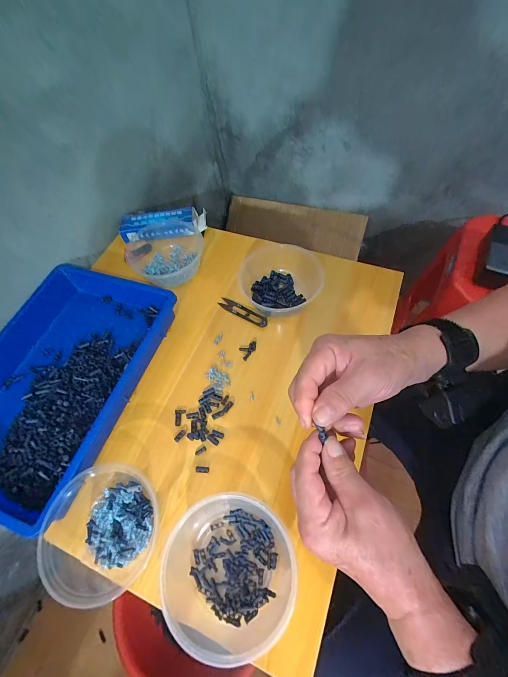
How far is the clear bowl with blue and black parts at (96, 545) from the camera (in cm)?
37.3
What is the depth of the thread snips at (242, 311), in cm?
54.1
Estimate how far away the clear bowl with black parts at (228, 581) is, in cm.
34.5
